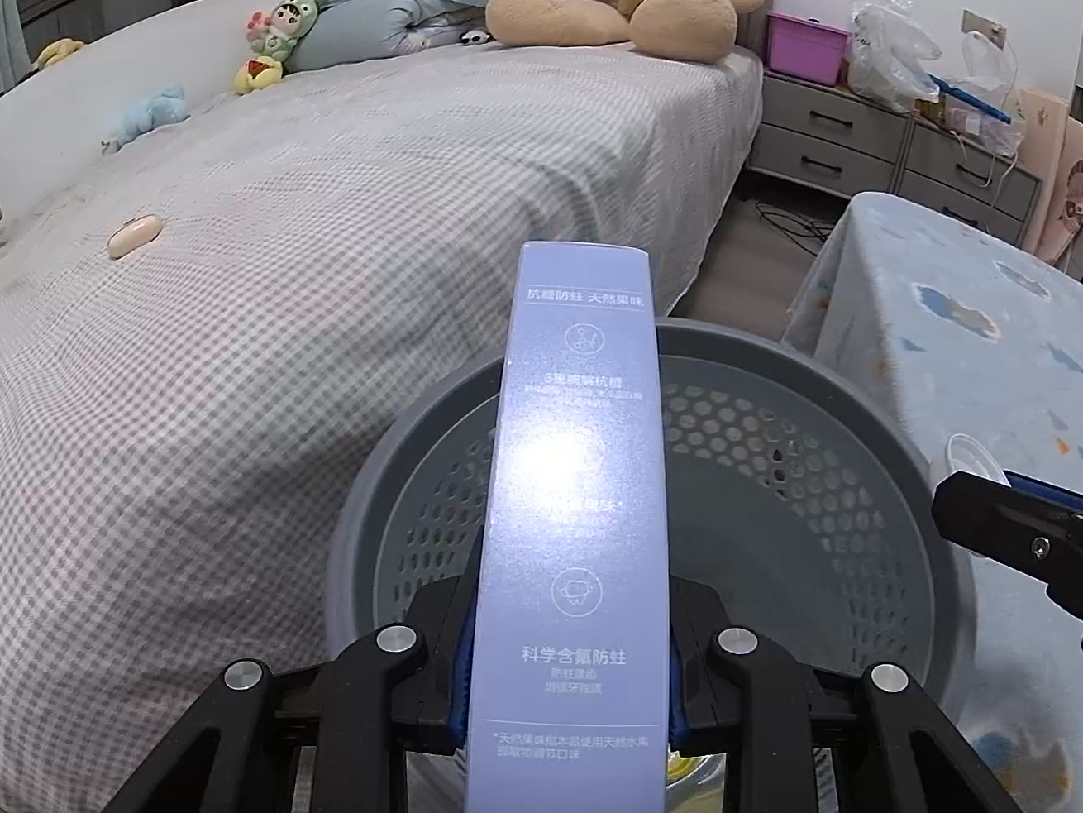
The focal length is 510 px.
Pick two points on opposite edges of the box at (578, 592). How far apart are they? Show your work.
Physical size ≈ 3.1 cm
Edge pixels: (479, 588), (667, 597)
Size in pixels = sqrt((667 - 479)^2 + (597 - 588)^2) = 188 px
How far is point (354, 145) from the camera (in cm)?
36.3
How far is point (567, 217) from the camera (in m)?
0.373
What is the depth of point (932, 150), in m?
1.016
